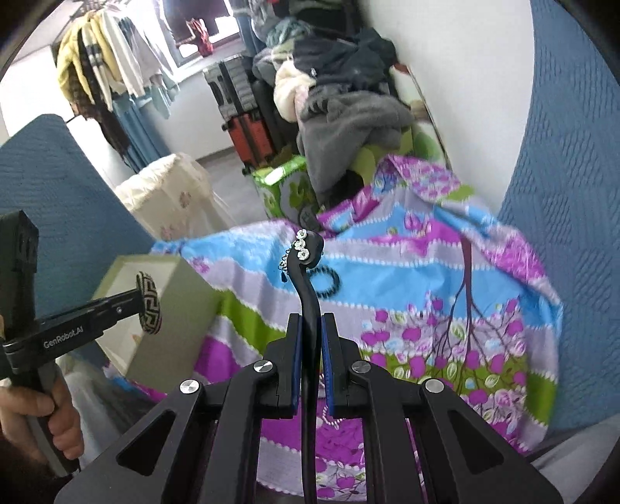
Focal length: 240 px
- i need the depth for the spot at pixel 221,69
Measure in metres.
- about 1.025 m
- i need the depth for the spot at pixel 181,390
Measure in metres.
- about 0.061 m
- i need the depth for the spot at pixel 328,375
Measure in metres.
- about 0.076 m
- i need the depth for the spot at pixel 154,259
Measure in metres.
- about 0.323 m
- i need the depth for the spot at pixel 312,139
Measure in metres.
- about 0.609 m
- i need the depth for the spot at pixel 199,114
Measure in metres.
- about 1.763 m
